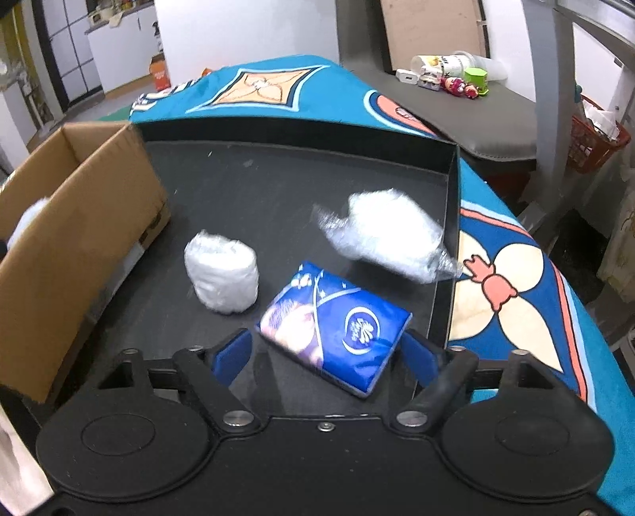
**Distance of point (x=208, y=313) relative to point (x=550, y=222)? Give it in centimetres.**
60.4 centimetres

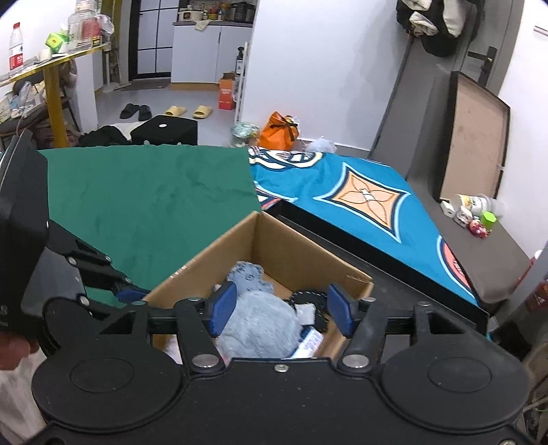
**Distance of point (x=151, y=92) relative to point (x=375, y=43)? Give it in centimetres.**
215.2 centimetres

